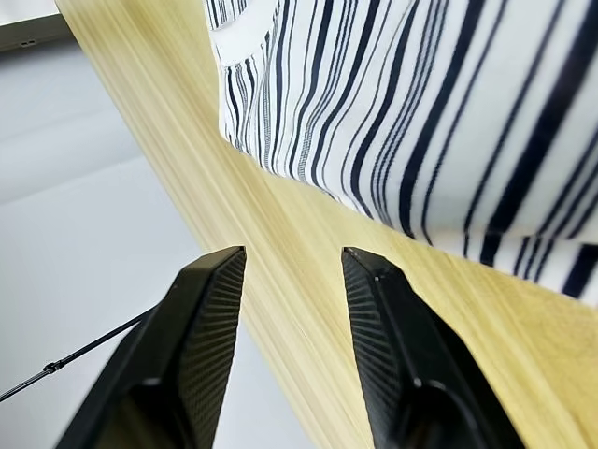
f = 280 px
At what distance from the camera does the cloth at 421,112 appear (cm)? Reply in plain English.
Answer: 8.9 cm or so.
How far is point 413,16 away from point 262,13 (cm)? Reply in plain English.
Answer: About 8.1 cm.
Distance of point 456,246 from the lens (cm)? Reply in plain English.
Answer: Roughly 9.7 cm from the viewpoint.
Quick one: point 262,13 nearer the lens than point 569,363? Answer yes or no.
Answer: no
